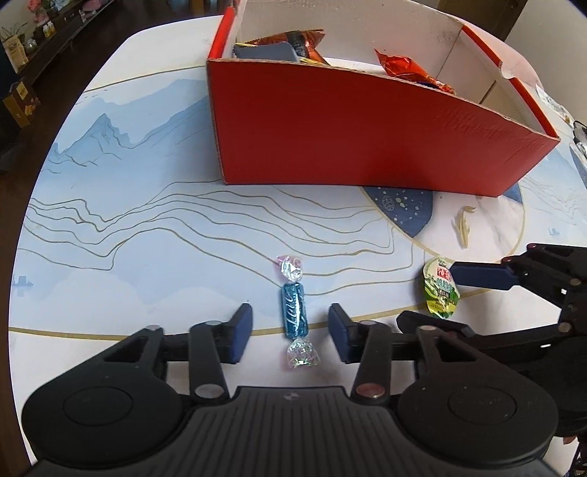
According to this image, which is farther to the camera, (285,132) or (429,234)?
(429,234)

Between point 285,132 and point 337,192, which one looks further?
point 337,192

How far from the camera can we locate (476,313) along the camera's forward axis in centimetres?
18.5

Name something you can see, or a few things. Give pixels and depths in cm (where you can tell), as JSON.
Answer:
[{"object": "dark shelf", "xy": [59, 35]}, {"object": "blue candy", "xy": [293, 312], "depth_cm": 16.7}, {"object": "round table", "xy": [146, 228], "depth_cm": 18.4}]

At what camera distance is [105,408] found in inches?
1.76

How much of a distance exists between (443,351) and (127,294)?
0.614 ft

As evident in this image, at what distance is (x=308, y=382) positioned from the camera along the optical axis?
6.17 inches

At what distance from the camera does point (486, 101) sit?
0.720 feet

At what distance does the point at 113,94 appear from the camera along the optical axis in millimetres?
239

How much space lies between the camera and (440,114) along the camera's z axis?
13.0 cm

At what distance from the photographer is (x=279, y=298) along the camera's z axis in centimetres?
17.6

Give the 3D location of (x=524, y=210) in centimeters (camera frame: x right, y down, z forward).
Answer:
(28.0, -4.1, 23.8)

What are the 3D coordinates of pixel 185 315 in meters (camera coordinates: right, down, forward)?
(-0.068, 0.045, 0.165)

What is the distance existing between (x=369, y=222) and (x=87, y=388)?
0.199 meters

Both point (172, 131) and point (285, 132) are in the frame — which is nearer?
point (285, 132)

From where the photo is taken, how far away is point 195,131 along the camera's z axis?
0.222 meters

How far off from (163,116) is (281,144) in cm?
14.9

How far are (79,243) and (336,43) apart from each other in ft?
1.137
